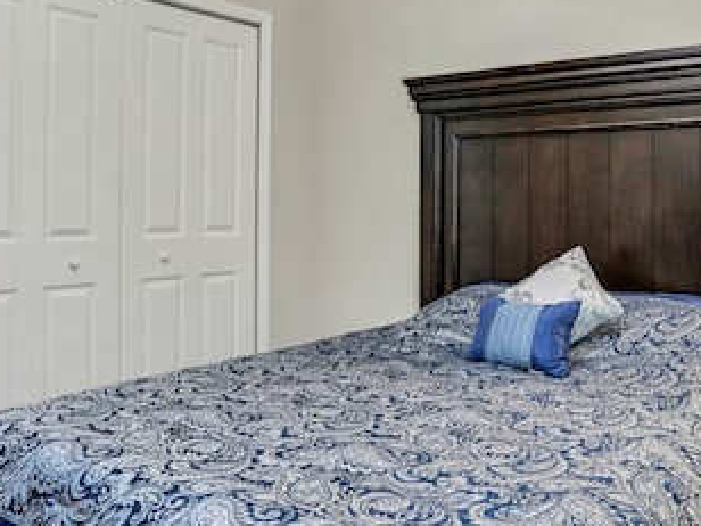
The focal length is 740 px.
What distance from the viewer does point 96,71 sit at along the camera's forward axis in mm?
3141

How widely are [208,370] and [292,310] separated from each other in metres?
1.79

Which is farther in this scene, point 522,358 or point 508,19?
point 508,19

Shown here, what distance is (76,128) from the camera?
3.09m

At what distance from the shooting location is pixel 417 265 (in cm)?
368

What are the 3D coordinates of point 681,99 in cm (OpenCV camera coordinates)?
(128, -63, 273)

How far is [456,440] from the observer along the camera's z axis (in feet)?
5.22

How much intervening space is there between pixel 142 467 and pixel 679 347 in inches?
63.5

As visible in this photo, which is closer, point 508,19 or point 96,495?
point 96,495

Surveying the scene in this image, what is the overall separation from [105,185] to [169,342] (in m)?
0.79

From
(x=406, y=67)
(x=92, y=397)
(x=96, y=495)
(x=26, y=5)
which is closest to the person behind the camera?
(x=96, y=495)

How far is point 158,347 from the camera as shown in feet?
11.5

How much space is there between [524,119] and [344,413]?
1852mm

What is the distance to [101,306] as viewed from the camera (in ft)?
10.7

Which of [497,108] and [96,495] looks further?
[497,108]

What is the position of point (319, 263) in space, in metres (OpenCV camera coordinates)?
(-0.16, -0.01, 4.16)

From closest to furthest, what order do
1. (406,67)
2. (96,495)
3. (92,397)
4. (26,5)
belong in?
(96,495) < (92,397) < (26,5) < (406,67)

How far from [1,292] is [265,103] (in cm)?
156

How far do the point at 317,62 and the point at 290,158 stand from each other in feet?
1.92

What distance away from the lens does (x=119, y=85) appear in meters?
3.22

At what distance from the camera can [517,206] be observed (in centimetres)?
321

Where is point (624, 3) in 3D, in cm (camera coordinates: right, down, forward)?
(114, -108, 294)

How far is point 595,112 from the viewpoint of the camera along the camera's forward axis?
2966 mm
